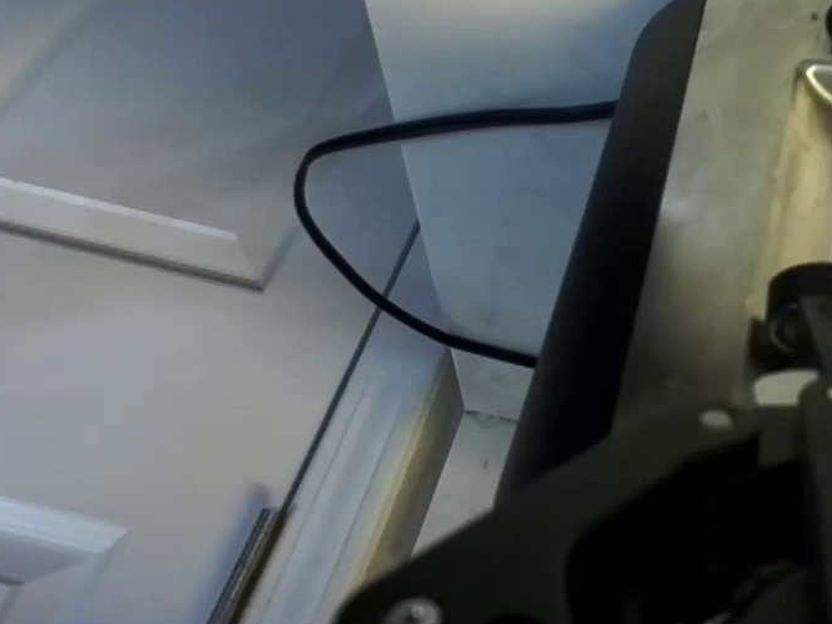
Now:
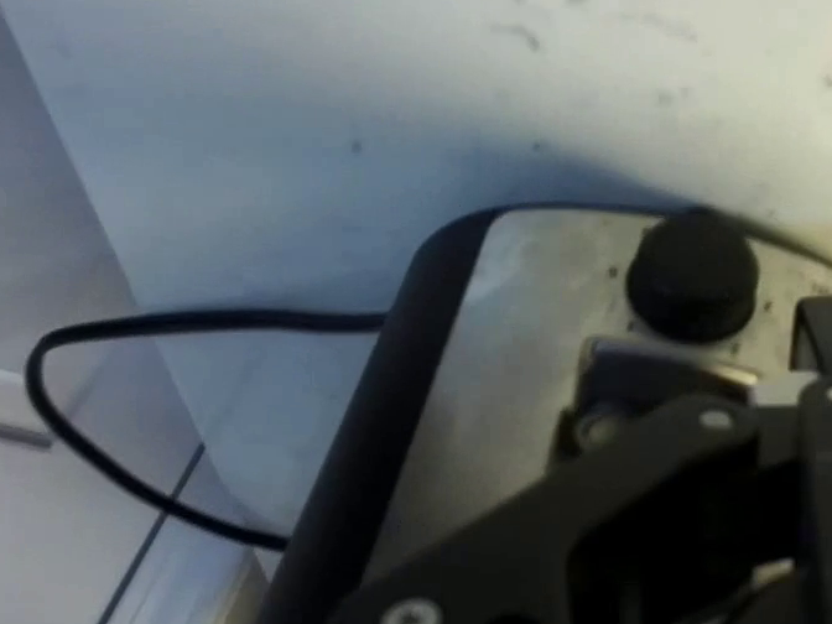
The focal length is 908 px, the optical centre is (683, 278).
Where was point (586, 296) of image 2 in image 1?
[794, 33]
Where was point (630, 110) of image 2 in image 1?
out of view
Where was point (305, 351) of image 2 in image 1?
[526, 149]
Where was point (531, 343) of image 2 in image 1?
[759, 75]
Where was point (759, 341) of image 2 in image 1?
out of view
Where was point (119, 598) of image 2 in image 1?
[335, 407]
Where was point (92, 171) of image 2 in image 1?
out of view
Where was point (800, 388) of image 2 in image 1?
on the gripper
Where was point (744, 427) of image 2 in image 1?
on the gripper
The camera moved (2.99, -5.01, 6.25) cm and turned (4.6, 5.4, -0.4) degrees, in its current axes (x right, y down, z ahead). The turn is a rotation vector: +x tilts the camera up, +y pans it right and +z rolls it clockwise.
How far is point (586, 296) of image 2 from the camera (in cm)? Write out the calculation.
Same point in image 1: (794, 33)
Lens distortion: small
Corrected for the turn = (794, 33) rotated by (-4.6, -5.4, 0.4) degrees = (708, 112)
Disparity in y = 112 - 296 = -184 px
Pixels from centre = 112 - 278 = -166 px
Depth = (focal length * move down - pixels from centre * move ahead) / disparity = (908 * (-5.01) - (-166) * 6.25) / (-184) = (-4549.08 - (-1037.5)) / (-184) = -3511.58 / (-184) = 19.1 cm
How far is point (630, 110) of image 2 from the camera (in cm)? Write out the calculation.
Same point in image 1: out of view, so can't triangulate
Estimated depth ≈ 22.1 cm
